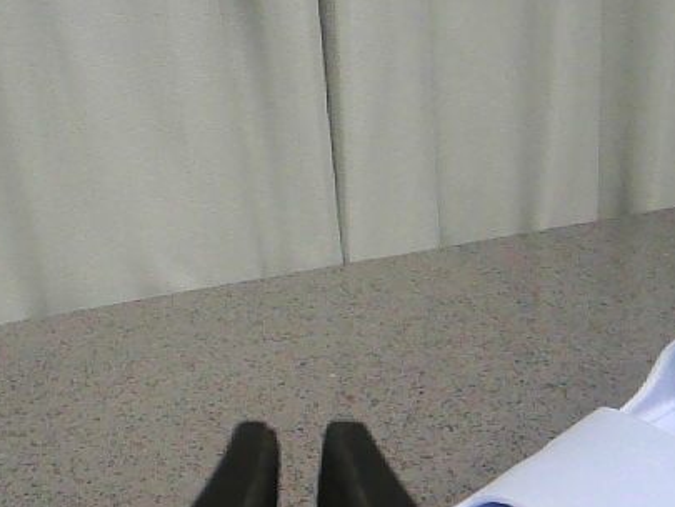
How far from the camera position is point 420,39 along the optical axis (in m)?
0.657

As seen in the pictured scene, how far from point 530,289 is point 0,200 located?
0.398m

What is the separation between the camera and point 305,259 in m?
0.682

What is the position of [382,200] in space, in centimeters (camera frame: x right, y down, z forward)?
(3.7, -4.4, 68.7)

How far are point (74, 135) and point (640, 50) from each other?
502 mm

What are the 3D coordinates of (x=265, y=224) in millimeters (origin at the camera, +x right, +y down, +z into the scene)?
(-59, -24, 667)

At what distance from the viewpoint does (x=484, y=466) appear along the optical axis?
431mm

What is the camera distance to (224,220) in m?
0.641

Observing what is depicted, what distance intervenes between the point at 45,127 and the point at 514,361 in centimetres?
36.6

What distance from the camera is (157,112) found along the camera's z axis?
596 mm

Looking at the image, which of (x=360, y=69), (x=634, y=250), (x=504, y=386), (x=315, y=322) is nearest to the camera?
(x=504, y=386)

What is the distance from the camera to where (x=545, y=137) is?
0.733 m

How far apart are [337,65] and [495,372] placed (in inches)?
10.52

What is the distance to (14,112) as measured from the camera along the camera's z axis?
0.576 meters

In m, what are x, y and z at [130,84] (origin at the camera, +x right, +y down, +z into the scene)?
(-0.149, -0.122, 0.586)

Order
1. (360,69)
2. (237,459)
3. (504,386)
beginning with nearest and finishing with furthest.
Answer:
(237,459), (504,386), (360,69)

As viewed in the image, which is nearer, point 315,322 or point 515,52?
point 315,322

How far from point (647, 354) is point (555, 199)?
24.5 centimetres

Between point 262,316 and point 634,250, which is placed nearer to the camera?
point 262,316

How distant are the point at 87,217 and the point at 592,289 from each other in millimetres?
387

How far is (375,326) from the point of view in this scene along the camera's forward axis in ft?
1.926

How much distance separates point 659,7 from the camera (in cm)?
73.8
